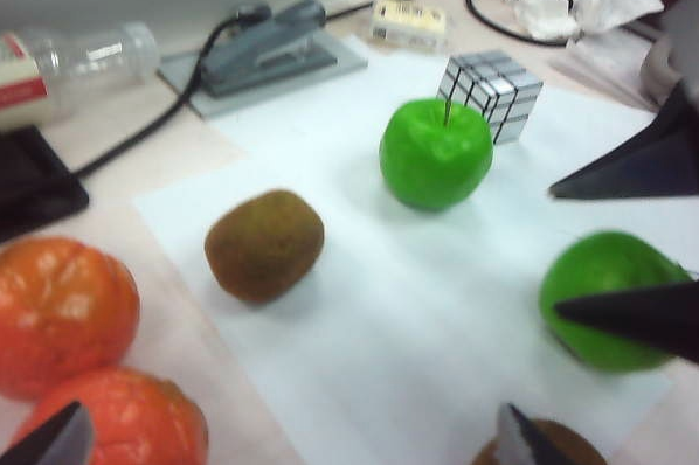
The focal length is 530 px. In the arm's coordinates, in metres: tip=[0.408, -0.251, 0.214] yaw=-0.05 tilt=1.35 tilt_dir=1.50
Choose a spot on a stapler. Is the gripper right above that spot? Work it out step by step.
Stapler: at (268, 40)
Spot straight below the gripper: below the picture
Gap right in the picture ≈ -0.048 m
Gap up in the picture ≈ 0.377 m
Picture right, in the arm's axes = (cos(yaw), sin(yaw)) = (cos(-0.05), sin(-0.05)) = (0.999, -0.050)
Picture up, in the arm's axes = (-sin(yaw), cos(yaw)) = (0.050, 0.999)
Move = gap right × picture right + gap up × picture up = -0.048 × (0.999, -0.050) + 0.377 × (0.050, 0.999) = (-0.029, 0.379) m
Goal = tip + move = (0.408, -0.251) + (-0.029, 0.379) = (0.379, 0.128) m
Length of the move = √((-0.029)² + 0.379²) = 0.380 m
Lined up (within 0.02 m)? 0.380 ≥ 0.02, so no
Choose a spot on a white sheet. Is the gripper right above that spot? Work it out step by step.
White sheet: at (426, 303)
Spot straight below the gripper: below the picture
Gap right in the picture ≈ 0.075 m
Gap up in the picture ≈ 0.161 m
Picture right, in the arm's axes = (cos(yaw), sin(yaw)) = (cos(-0.05), sin(-0.05)) = (0.999, -0.050)
Picture up, in the arm's axes = (-sin(yaw), cos(yaw)) = (0.050, 0.999)
Move = gap right × picture right + gap up × picture up = 0.075 × (0.999, -0.050) + 0.161 × (0.050, 0.999) = (0.083, 0.157) m
Goal = tip + move = (0.408, -0.251) + (0.083, 0.157) = (0.491, -0.094) m
Length of the move = √(0.083² + 0.157²) = 0.178 m
Lined up (within 0.02 m)? 0.178 ≥ 0.02, so no
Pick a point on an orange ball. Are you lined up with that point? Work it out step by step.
Orange ball: at (46, 313)
Spot straight below the gripper: below the picture
Gap right in the picture ≈ -0.106 m
Gap up in the picture ≈ 0.086 m
Picture right, in the arm's axes = (cos(yaw), sin(yaw)) = (cos(-0.05), sin(-0.05)) = (0.999, -0.050)
Picture up, in the arm's axes = (-sin(yaw), cos(yaw)) = (0.050, 0.999)
Move = gap right × picture right + gap up × picture up = -0.106 × (0.999, -0.050) + 0.086 × (0.050, 0.999) = (-0.102, 0.091) m
Goal = tip + move = (0.408, -0.251) + (-0.102, 0.091) = (0.306, -0.160) m
Length of the move = √((-0.102)² + 0.091²) = 0.137 m
Lined up (within 0.02 m)? 0.137 ≥ 0.02, so no
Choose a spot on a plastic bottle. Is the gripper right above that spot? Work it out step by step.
Plastic bottle: at (41, 64)
Spot straight below the gripper: below the picture
Gap right in the picture ≈ -0.190 m
Gap up in the picture ≈ 0.283 m
Picture right, in the arm's axes = (cos(yaw), sin(yaw)) = (cos(-0.05), sin(-0.05)) = (0.999, -0.050)
Picture up, in the arm's axes = (-sin(yaw), cos(yaw)) = (0.050, 0.999)
Move = gap right × picture right + gap up × picture up = -0.190 × (0.999, -0.050) + 0.283 × (0.050, 0.999) = (-0.176, 0.292) m
Goal = tip + move = (0.408, -0.251) + (-0.176, 0.292) = (0.232, 0.041) m
Length of the move = √((-0.176)² + 0.292²) = 0.341 m
Lined up (within 0.02 m)? 0.341 ≥ 0.02, so no
